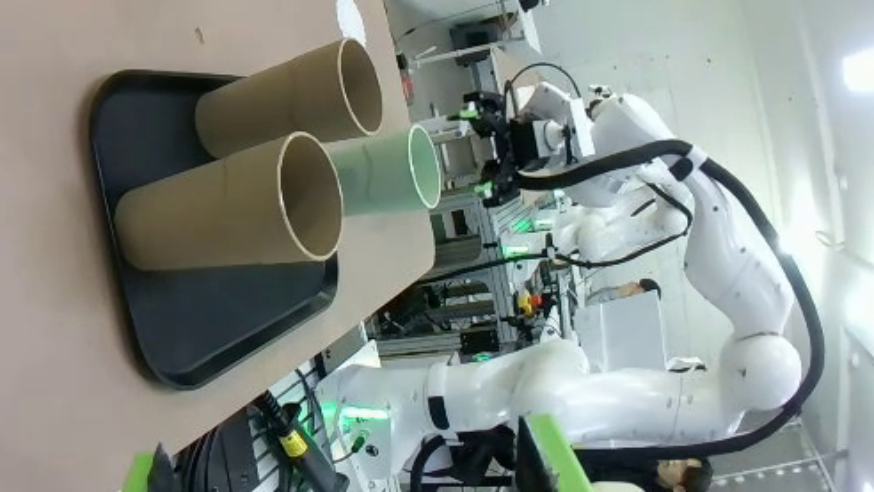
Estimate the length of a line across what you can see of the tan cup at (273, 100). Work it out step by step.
Real size ≈ 16.6 cm
Endpoints: (195, 114), (379, 83)
Size in pixels = sqrt((379 - 195)^2 + (114 - 83)^2) = 187 px
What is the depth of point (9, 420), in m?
0.342
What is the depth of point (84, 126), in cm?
43.7
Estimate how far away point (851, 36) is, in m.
2.474
